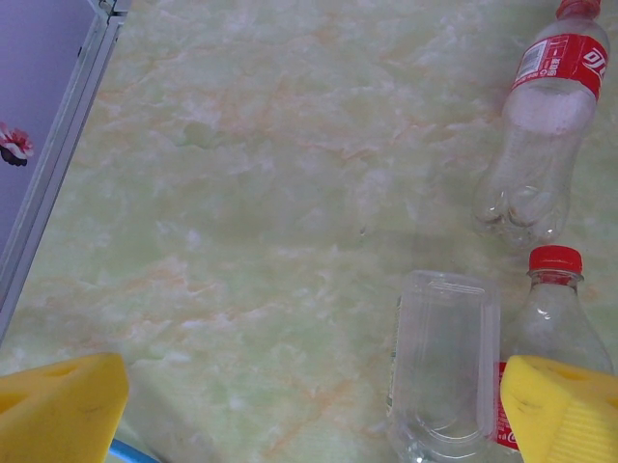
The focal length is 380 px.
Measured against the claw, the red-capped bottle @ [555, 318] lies right.
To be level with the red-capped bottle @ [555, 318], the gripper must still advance 4.3 in.
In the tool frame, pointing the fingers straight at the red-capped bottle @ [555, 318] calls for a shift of 5.8 in right and 3.4 in down.
